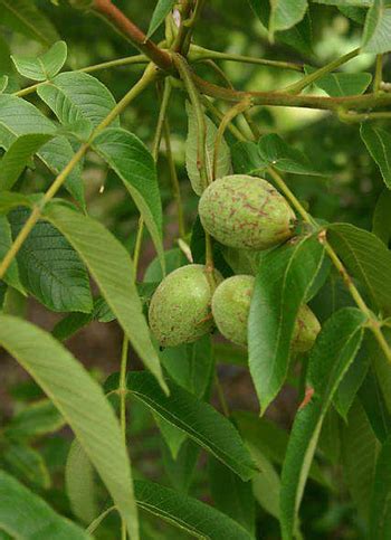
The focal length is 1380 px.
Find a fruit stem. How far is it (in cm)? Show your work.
Pixel: (198, 115)
Opposite edges: (180, 55), (208, 185)
Size in pixels = sqrt((208 - 180)^2 + (185 - 55)^2) = 133 px
Physical size ≈ 7.3 cm
Depth = focal length * physical size / size in pixels = 1380 * 7.3 / 133 = 75.7 cm
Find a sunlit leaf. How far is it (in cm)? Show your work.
Pixel: (279, 311)
Opposite edges: (261, 409), (297, 242)
Size in pixels = sqrt((297 - 261)^2 + (409 - 242)^2) = 171 px
Physical size ≈ 8.0 cm
Depth = focal length * physical size / size in pixels = 1380 * 8.0 / 171 = 64.6 cm
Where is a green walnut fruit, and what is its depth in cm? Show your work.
Pixel: (239, 313)
Opposite edges: (212, 299), (315, 337)
Size in pixels = sqrt((315 - 212)^2 + (337 - 299)^2) = 110 px
Physical size ≈ 5.3 cm
Depth = focal length * physical size / size in pixels = 1380 * 5.3 / 110 = 66.5 cm
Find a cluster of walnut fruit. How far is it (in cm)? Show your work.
Pixel: (231, 295)
Opposite edges: (189, 342), (265, 181)
Size in pixels = sqrt((265 - 189)^2 + (342 - 181)^2) = 178 px
Physical size ≈ 8.8 cm
Depth = focal length * physical size / size in pixels = 1380 * 8.8 / 178 = 68.2 cm
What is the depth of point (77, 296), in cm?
73.5
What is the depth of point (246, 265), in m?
0.751
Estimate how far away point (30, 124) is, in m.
0.723
